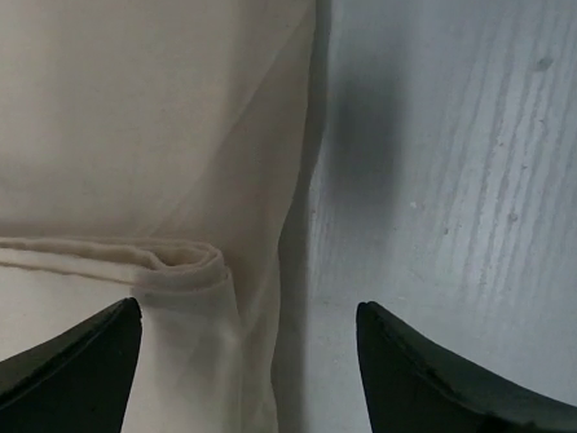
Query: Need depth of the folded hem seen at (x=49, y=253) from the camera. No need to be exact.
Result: Around 191 millimetres
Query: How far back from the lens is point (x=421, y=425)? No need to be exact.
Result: Around 85 millimetres
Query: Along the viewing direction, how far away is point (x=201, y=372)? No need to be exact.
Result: Around 177 millimetres
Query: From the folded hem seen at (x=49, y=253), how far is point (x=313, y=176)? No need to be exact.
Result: Around 106 millimetres
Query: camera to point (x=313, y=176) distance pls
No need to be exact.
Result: Around 195 millimetres
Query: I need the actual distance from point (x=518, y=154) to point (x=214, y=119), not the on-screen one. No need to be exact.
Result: Around 109 millimetres
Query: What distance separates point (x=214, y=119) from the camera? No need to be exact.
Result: Around 193 millimetres
